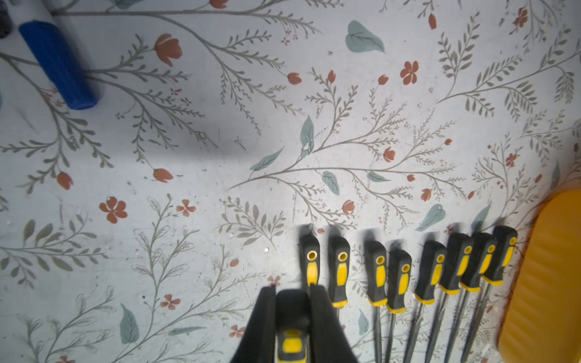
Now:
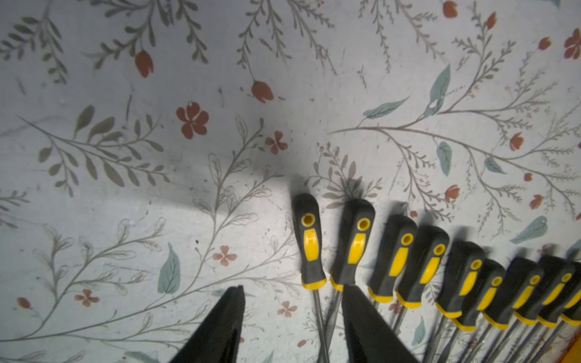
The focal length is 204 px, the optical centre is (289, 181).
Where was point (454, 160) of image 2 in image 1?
[340, 182]
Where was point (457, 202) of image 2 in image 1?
[355, 212]
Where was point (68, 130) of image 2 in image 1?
[18, 241]
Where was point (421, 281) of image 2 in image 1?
[338, 284]
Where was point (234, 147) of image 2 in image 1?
[153, 220]
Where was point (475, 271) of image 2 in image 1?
[381, 265]
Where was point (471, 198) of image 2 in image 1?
[367, 206]
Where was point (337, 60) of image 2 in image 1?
[215, 137]
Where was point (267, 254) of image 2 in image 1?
[205, 292]
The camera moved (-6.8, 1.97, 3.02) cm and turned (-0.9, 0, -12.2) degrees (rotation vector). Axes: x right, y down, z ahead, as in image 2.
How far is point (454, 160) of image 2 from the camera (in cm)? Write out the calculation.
In image 1: (340, 182)
Lens distortion: small
Without the rotation = (340, 182) rotated by (0.9, 0, 12.2) degrees = (339, 190)
Parallax in x = 339 - 454 = -115 px
Pixels from centre = 339 - 289 = 50 px
Depth = (focal length × move right - pixels from centre × move ahead) / parallax = (204 × (-6.8) - 50 × 3.02) / (-115) = (-1387.2 - 151) / (-115) = -1538.2 / (-115) = 13.4 cm
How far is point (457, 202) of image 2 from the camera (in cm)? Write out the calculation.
In image 1: (355, 212)
Lens distortion: small
Without the rotation = (355, 212) rotated by (0.9, 0, 12.2) degrees = (347, 222)
Parallax in x = 347 - 457 = -110 px
Pixels from centre = 347 - 289 = 58 px
Depth = (focal length × move right - pixels from centre × move ahead) / parallax = (204 × (-6.8) - 58 × 3.02) / (-110) = (-1387.2 - 175.16) / (-110) = -1562.36 / (-110) = 14.2 cm
